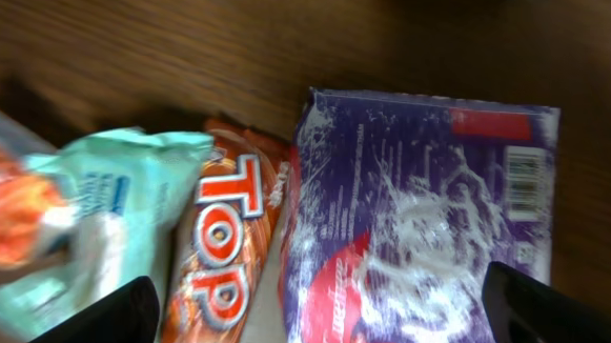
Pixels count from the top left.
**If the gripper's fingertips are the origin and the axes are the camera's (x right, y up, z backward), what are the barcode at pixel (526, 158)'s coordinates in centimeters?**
(9.6, 4.3, -5.6)

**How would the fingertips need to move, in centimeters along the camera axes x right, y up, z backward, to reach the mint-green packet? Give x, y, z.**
(-8.4, 3.7, -5.7)

